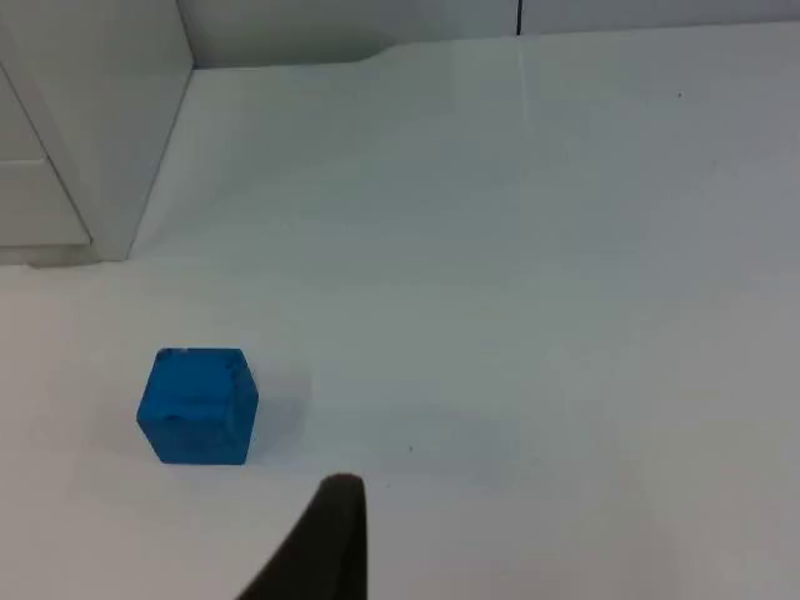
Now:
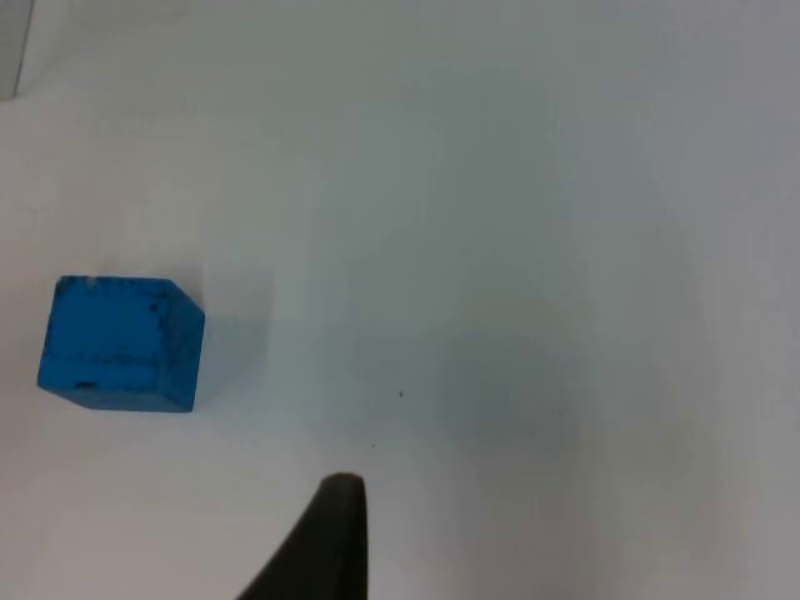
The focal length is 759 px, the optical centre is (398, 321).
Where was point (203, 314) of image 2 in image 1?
[257, 394]
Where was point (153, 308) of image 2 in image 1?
[227, 366]
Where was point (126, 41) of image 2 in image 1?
[213, 226]
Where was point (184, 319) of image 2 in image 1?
[246, 385]
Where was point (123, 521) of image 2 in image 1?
[182, 546]
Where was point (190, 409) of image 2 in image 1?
[243, 461]
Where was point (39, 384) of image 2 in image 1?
[137, 419]
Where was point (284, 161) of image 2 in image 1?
[324, 297]
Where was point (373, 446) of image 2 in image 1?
[388, 488]
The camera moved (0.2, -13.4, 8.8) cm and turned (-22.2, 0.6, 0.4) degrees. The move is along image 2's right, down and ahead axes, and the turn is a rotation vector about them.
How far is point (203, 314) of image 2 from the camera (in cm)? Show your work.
In image 1: (257, 394)
Lens distortion: small
Without the rotation = (257, 394) rotated by (22.2, -0.6, -0.4) degrees = (242, 94)
Shift in y = 94 − 314 = -220 px
Pixels from centre = 94 − 321 = -227 px
Depth = (focal length × move down − pixels from centre × move ahead) ÷ shift = (759 × (-13.4) − (-227) × 8.8) ÷ (-220) = (-10170.6 − (-1997.6)) ÷ (-220) = -8173 ÷ (-220) = 37.1 cm
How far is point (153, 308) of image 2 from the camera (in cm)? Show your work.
In image 1: (227, 366)
Lens distortion: small
Without the rotation = (227, 366) rotated by (22.2, -0.6, -0.4) degrees = (208, 64)
Shift in y = 64 − 308 = -244 px
Pixels from centre = 64 − 321 = -257 px
Depth = (focal length × move down − pixels from centre × move ahead) ÷ shift = (759 × (-13.4) − (-257) × 8.8) ÷ (-244) = (-10170.6 − (-2261.6)) ÷ (-244) = -7909 ÷ (-244) = 32.4 cm
